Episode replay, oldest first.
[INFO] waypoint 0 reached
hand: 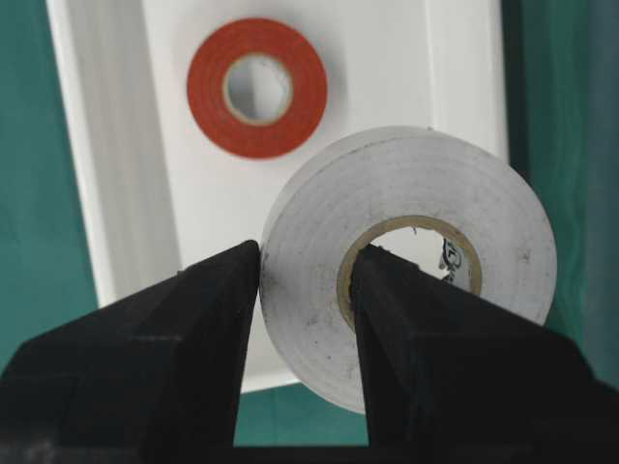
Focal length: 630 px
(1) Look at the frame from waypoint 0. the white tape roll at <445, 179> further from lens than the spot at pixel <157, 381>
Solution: yes
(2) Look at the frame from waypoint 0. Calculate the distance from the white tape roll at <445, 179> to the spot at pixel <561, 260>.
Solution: About 289mm.
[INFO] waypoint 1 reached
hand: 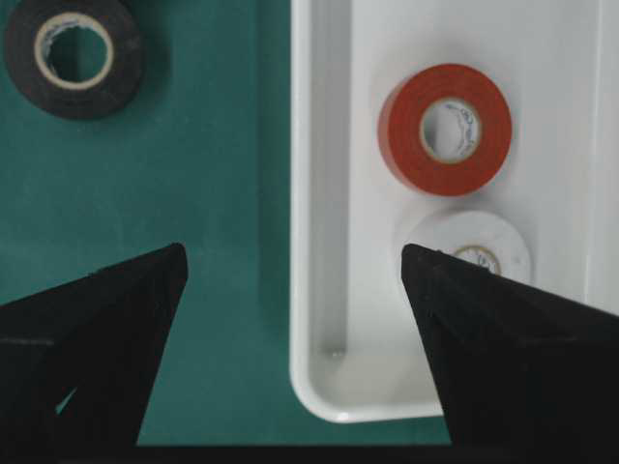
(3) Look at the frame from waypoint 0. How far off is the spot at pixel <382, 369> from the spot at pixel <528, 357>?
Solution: Roughly 46mm.
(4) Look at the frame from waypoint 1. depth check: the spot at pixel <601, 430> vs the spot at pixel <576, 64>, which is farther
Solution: The more distant is the spot at pixel <576, 64>.
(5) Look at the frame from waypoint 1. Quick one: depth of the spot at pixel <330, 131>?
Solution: It's roughly 348mm from the lens.
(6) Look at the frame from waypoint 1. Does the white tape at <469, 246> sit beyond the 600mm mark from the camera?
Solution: no
